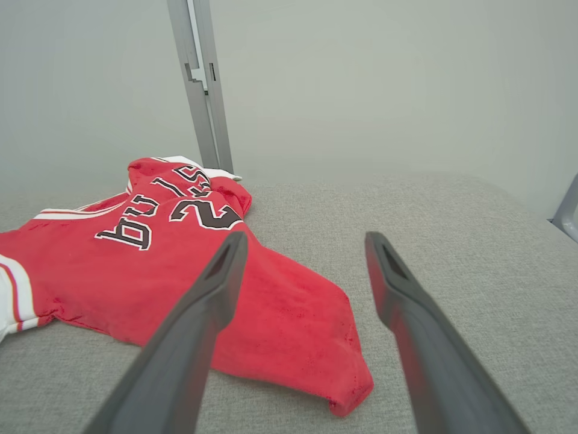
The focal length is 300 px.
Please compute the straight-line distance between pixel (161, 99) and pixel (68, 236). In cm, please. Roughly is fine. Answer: 44 cm
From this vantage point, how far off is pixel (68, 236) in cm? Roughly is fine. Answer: 33 cm
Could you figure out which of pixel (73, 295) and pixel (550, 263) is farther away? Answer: Pixel (550, 263)
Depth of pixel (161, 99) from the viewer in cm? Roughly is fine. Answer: 67 cm
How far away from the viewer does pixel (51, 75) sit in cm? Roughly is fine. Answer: 63 cm
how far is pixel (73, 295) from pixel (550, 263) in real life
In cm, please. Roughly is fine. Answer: 44 cm
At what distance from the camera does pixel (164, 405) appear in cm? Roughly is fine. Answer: 6 cm
